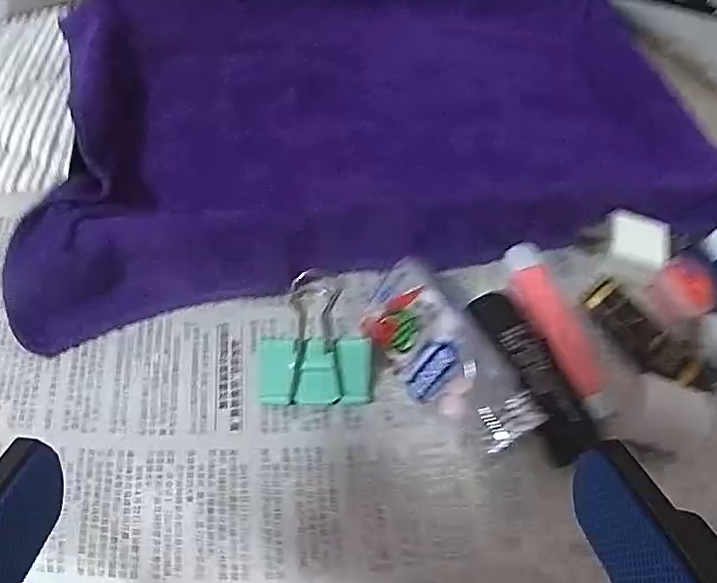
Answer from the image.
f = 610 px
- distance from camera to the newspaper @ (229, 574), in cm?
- 19.1 cm
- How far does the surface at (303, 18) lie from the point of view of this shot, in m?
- 0.363 m
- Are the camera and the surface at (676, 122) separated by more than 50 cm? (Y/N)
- N
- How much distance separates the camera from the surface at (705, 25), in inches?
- 14.0 in
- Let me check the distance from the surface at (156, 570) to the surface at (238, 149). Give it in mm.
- 203 mm
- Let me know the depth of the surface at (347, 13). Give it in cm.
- 36.9 cm
